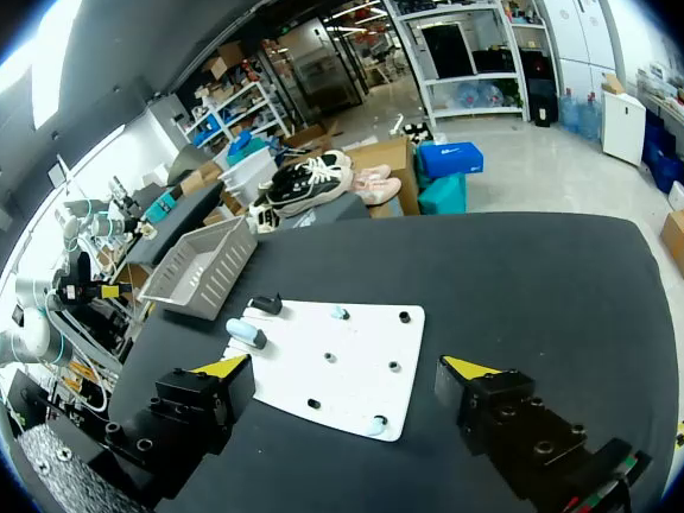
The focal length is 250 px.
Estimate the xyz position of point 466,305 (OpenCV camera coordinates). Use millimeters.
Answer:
(147, 57, 267)

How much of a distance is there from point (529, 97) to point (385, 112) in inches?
87.56

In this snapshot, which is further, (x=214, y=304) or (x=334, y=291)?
(x=214, y=304)

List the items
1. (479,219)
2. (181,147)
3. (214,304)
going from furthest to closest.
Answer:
(181,147) > (214,304) > (479,219)

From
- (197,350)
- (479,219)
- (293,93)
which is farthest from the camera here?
(293,93)

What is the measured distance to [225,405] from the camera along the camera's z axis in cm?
6.9

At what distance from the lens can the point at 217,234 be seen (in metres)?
0.613

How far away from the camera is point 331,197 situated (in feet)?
2.656

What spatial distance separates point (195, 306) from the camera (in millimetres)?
410

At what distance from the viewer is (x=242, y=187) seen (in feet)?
5.501

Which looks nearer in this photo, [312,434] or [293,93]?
[312,434]

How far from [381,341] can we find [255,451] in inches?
8.67

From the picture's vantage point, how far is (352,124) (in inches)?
141.50

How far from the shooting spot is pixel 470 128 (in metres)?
2.206

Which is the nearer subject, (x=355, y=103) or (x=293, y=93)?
(x=293, y=93)

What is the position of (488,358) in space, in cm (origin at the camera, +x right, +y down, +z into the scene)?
(15.3, 10.5, 21.4)

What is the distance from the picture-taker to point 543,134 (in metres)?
1.678

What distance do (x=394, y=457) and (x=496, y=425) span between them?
204mm

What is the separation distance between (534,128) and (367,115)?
8.513ft

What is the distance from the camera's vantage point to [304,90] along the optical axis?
332.4 centimetres

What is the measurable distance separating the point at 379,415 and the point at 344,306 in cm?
15.4

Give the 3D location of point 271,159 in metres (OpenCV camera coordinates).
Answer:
(-0.570, -0.786, 1.866)

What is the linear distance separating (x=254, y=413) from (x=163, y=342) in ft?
1.264
